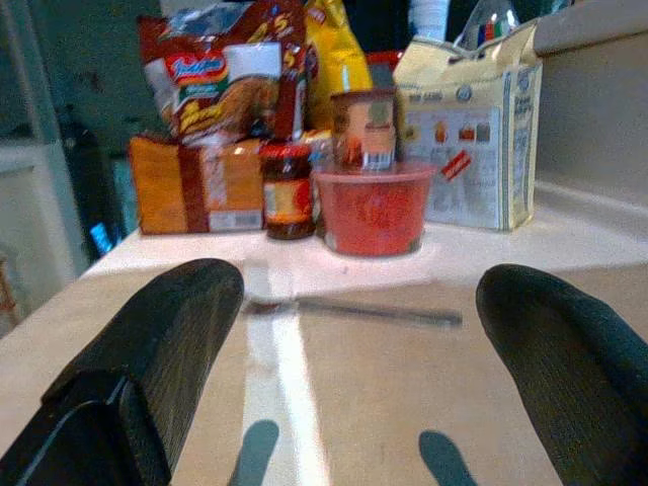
Work out how far the orange box seen at <195, 186> is from the red lid seen at <286, 150>. (Unit: centimeters) A rough figure will do.
Answer: 12
distance from camera to the orange box seen at <195, 186>? (Unit: centimeters) A rough figure will do.
Answer: 48
Say the depth of the red plastic tub seen at <374, 210>. (Unit: centimeters) A rough figure will do.
Answer: 38
